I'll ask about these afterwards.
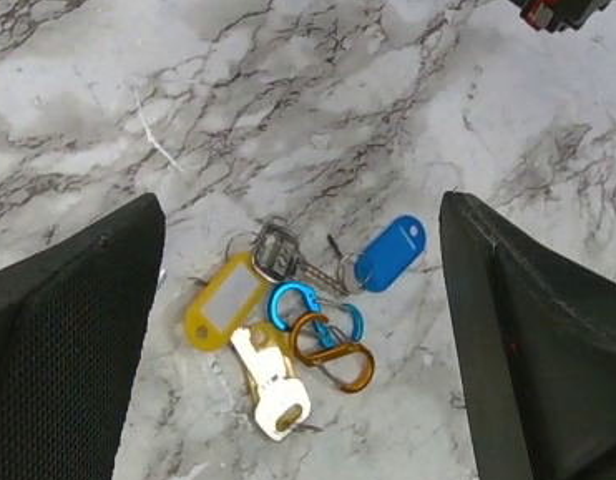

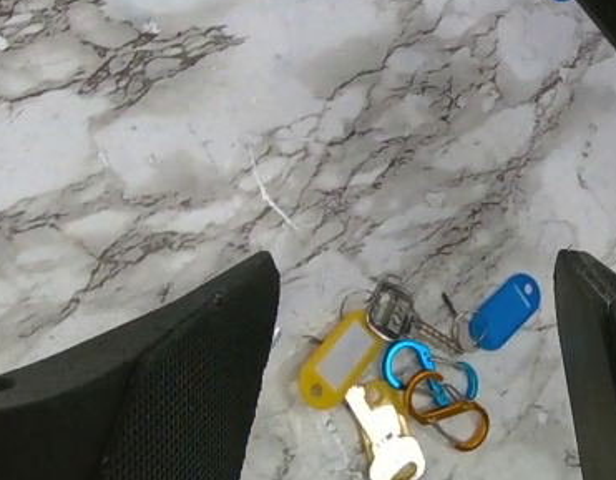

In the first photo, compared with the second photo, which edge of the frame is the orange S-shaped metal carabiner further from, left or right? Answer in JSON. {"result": "right"}
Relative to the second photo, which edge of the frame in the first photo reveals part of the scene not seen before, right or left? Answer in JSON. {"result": "right"}
